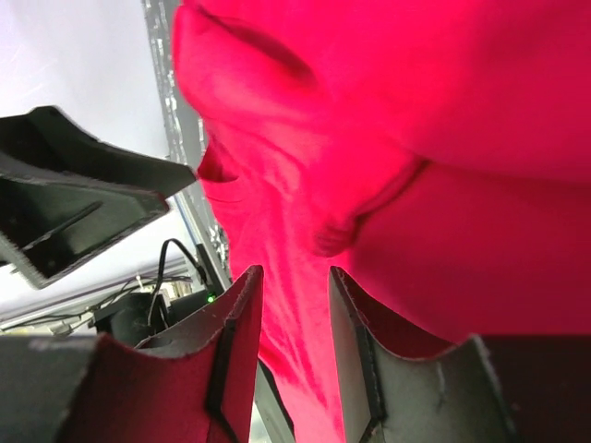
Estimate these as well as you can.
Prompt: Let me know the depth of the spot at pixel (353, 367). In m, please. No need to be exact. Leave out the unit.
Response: 0.09

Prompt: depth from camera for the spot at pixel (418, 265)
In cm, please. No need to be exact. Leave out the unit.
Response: 12

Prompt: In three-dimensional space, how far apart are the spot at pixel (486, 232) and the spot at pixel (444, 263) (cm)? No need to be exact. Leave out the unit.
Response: 2

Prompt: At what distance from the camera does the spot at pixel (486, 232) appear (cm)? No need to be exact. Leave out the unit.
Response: 9

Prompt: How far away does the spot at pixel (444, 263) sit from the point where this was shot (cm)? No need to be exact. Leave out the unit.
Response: 11

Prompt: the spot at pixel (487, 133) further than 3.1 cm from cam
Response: Yep.

